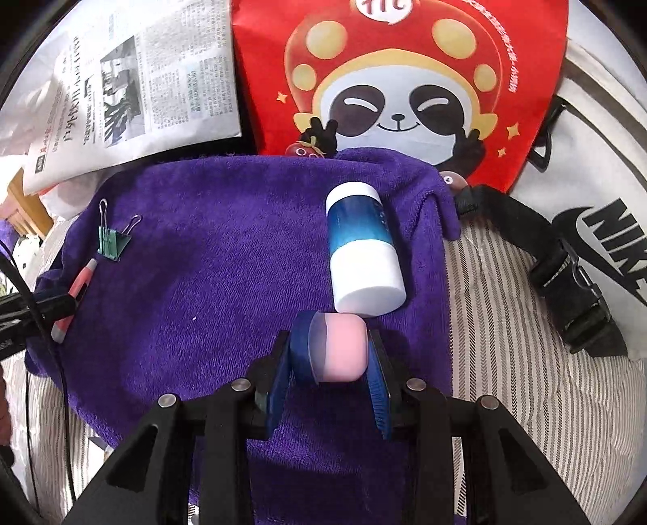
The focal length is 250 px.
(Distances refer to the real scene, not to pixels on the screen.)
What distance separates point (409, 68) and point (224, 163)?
15.4 cm

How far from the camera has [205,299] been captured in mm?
144

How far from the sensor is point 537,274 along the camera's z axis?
0.461ft

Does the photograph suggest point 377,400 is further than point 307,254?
No

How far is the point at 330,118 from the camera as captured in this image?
151mm

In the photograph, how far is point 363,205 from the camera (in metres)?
0.14

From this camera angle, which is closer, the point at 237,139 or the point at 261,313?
the point at 261,313

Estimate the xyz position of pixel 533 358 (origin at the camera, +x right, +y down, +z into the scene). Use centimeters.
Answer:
(13.8, 5.7, 11.8)

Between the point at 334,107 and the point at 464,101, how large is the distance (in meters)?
0.09

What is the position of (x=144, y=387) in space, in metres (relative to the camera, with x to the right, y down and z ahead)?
(-0.114, 0.070, 0.111)

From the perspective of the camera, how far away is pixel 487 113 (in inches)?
4.71

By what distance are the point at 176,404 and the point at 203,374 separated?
6.5cm

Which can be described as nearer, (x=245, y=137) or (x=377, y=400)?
(x=377, y=400)

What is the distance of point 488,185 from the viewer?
164 millimetres

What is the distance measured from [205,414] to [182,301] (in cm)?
10.2

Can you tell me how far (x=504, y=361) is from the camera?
12.1 centimetres

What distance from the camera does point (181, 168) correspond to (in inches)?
7.08
